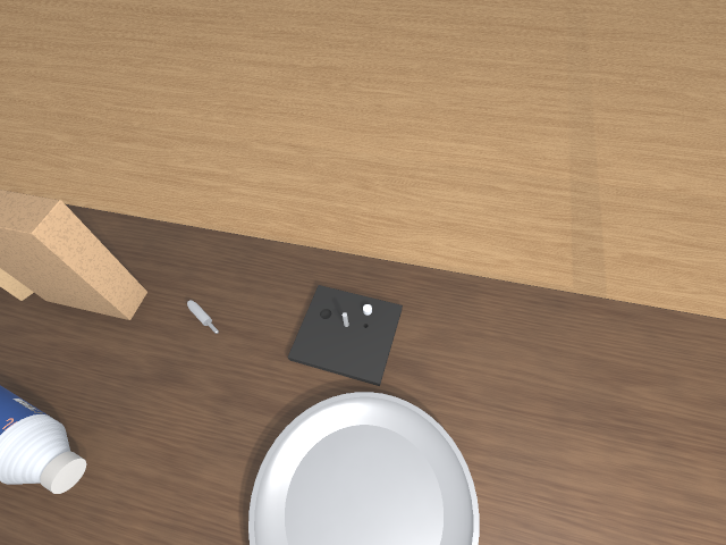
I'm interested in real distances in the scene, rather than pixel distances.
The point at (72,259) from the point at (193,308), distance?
5 in
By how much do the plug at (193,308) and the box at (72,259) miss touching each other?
2 in
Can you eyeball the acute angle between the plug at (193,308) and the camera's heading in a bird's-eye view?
41°
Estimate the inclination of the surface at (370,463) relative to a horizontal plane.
0°
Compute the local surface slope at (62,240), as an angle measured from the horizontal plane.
90°
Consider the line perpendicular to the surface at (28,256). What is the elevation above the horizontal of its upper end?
0°
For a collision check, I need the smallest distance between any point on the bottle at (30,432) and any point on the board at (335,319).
8 in
